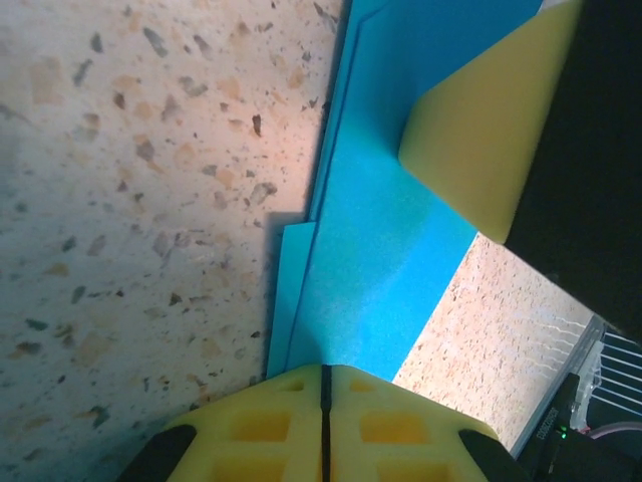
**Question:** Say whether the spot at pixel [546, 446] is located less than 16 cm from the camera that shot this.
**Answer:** No

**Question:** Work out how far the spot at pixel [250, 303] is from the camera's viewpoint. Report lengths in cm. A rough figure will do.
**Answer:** 8

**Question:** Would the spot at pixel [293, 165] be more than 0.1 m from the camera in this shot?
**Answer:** No

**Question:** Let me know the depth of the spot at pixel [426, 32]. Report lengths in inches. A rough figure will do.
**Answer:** 4

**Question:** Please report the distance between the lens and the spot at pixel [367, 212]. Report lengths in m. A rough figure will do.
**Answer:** 0.09

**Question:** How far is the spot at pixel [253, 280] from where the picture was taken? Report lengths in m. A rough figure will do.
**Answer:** 0.08

